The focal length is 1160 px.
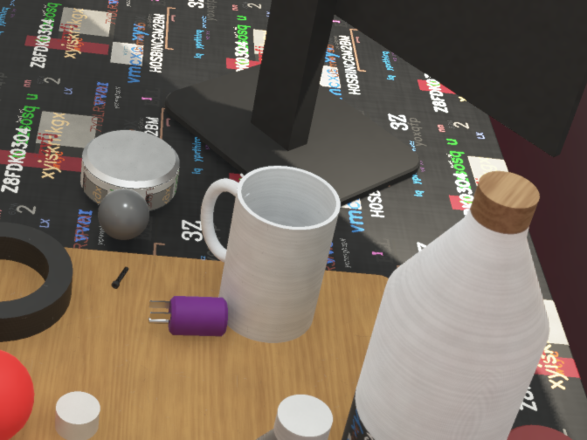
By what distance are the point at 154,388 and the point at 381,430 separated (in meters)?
0.264

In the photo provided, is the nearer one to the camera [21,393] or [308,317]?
[21,393]

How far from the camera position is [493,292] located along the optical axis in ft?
1.865

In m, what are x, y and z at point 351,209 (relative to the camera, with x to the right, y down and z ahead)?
(0.053, -0.009, 1.058)

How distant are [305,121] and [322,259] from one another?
0.250 m

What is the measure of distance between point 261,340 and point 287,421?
0.937ft

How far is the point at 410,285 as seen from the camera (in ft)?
1.939

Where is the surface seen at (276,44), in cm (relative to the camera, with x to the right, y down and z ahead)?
(-1.6, -16.1, 106.0)

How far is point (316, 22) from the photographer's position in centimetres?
101.7

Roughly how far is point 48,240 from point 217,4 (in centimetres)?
50.0

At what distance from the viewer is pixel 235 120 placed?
1.124 meters

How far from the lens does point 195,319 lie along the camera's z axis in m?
0.875

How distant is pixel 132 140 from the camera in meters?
1.024

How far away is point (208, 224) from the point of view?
0.925m

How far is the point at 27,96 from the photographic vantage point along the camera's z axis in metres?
1.115
